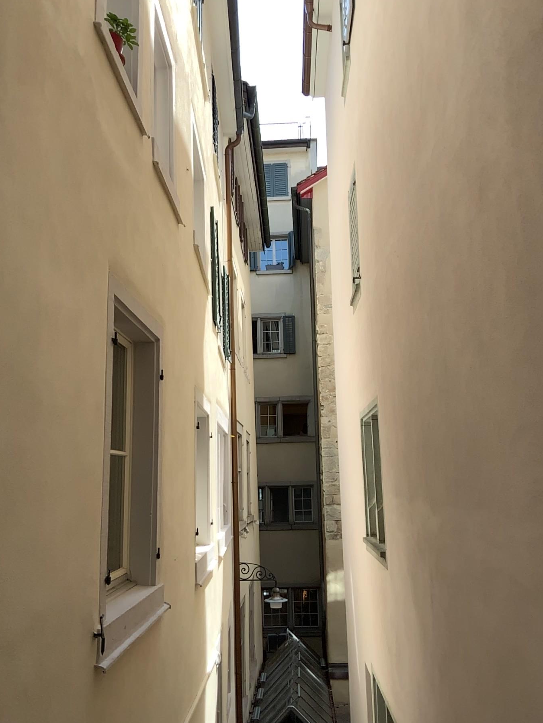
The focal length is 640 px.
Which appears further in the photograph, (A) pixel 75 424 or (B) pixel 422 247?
(B) pixel 422 247

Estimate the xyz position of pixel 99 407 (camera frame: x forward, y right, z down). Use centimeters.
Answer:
(294, -79, 21)

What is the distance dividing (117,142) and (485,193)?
1.83m

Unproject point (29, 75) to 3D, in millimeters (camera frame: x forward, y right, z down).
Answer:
(2150, -802, -950)

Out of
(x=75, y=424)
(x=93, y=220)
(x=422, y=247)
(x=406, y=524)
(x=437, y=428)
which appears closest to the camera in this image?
(x=75, y=424)

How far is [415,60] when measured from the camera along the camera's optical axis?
3.53 meters

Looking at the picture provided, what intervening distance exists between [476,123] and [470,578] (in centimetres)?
192

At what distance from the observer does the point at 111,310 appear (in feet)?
10.9

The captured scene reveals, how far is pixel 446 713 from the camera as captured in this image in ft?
10.8

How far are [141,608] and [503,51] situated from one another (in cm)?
306

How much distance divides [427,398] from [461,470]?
2.30 ft

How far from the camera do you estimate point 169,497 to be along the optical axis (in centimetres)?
442

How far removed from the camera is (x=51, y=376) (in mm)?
2321

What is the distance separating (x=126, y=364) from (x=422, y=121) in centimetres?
224

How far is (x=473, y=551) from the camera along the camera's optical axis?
2.77 metres

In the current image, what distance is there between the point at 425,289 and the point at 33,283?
2144mm

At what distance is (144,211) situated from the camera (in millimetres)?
3872

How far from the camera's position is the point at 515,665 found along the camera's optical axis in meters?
2.25

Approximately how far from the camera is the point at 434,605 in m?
3.56

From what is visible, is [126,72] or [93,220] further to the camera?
[126,72]

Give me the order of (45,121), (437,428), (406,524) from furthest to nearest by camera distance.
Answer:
1. (406,524)
2. (437,428)
3. (45,121)

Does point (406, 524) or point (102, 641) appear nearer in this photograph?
point (102, 641)

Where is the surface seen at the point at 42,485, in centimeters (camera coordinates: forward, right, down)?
(220, -78, 42)
